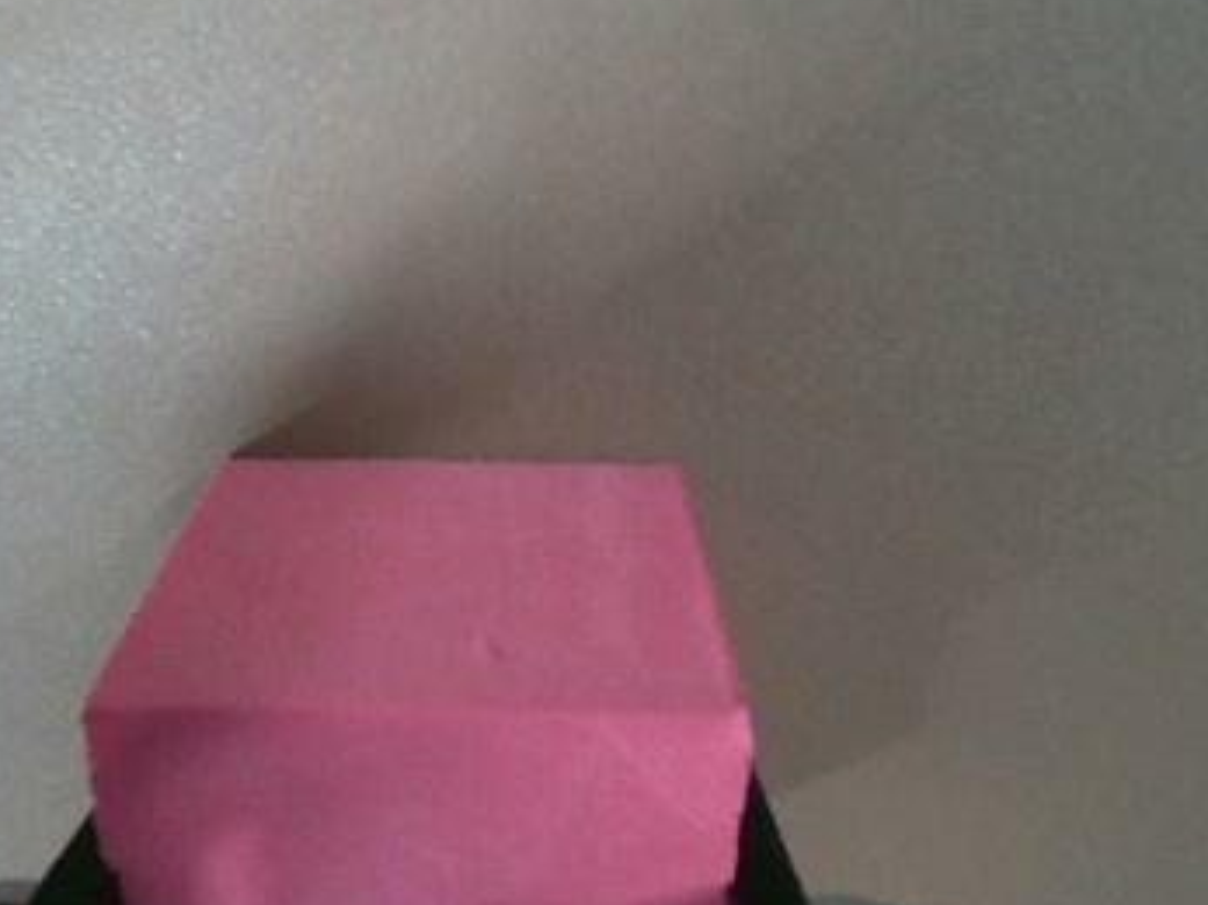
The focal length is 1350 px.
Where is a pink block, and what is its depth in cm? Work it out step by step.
Pixel: (419, 715)
Edges: (99, 816), (736, 816)
Size in the image = 736 - 99 = 637 px
True size ~ 5.9 cm
Distance = focal length * true size / size in the image = 1350 * 5.9 / 637 = 12.5 cm
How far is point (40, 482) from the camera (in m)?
0.18
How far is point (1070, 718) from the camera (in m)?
0.19
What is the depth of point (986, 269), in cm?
16.8
